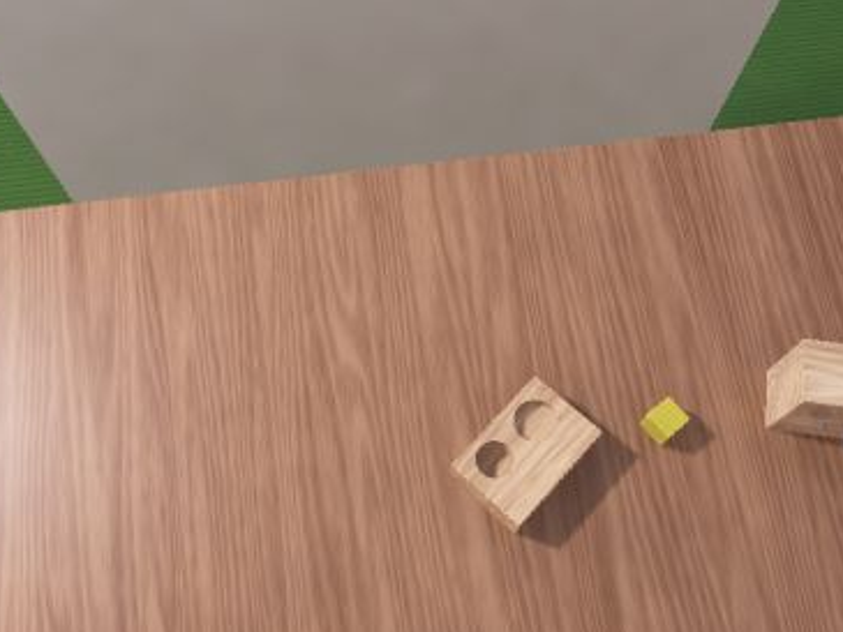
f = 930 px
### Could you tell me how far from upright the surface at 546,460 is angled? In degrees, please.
Approx. 90°

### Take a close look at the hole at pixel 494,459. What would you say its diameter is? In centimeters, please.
Approx. 2.4 cm

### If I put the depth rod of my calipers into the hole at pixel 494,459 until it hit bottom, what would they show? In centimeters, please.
Approx. 1.4 cm

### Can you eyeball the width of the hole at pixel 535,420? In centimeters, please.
Approx. 2.8 cm

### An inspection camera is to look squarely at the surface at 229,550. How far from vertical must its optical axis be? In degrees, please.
Approx. 0°

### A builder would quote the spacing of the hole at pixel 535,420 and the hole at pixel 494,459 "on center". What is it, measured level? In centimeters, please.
Approx. 3.6 cm

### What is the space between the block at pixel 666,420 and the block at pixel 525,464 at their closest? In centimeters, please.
Approx. 3.3 cm

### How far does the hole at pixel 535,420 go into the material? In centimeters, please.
Approx. 0.7 cm

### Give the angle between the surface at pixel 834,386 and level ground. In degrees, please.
Approx. 0°

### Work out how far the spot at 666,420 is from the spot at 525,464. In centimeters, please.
Approx. 9.7 cm

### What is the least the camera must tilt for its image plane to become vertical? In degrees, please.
Approx. 68°

